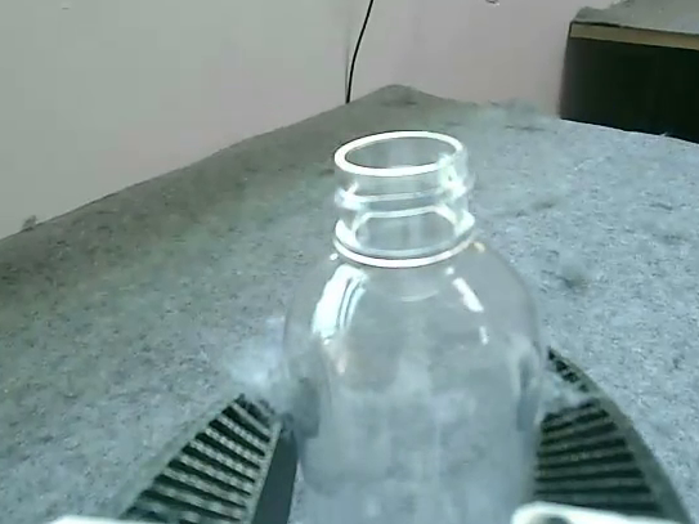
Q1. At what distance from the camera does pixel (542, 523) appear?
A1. About 76mm from the camera.

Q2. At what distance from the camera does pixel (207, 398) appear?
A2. About 299mm from the camera.

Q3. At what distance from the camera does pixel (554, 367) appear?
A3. About 108mm from the camera.

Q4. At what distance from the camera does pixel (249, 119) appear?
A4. About 604mm from the camera.

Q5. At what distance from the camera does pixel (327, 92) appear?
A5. About 680mm from the camera.

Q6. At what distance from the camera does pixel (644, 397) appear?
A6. About 284mm from the camera.

